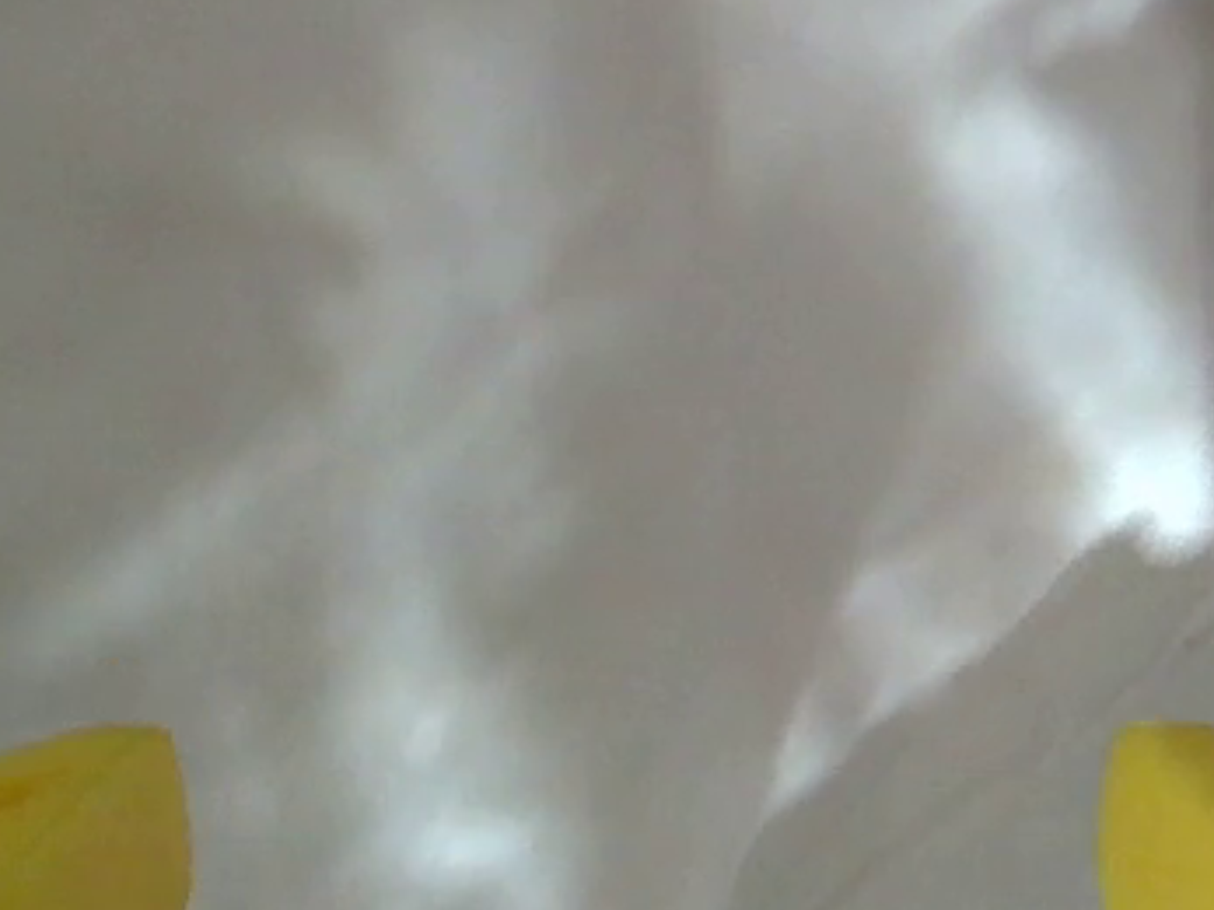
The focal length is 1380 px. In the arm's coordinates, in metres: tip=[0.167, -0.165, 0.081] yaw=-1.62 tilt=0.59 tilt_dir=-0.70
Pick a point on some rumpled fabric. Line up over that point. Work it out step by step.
Rumpled fabric: at (582, 138)
Spot straight below the gripper: (412, 593)
Offset right in the picture: about 0.020 m
Offset up in the picture: about 0.052 m
Picture right, in the arm's axes = (cos(yaw), sin(yaw)) = (cos(-1.62), sin(-1.62)) = (-0.049, -0.999)
Picture up, in the arm's axes = (-sin(yaw), cos(yaw)) = (0.999, -0.049)
Move = offset right * picture right + offset up * picture up = 0.020 * (-0.049, -0.999) + 0.052 * (0.999, -0.049) = (0.051, -0.023) m
Goal = tip + move = (0.167, -0.165) + (0.051, -0.023) = (0.218, -0.188) m
Distance to move = sqrt(0.051^2 + (-0.023)^2) = 0.056 m
Lined up before moving (within 0.02 m)? 0.056 >= 0.02, so no
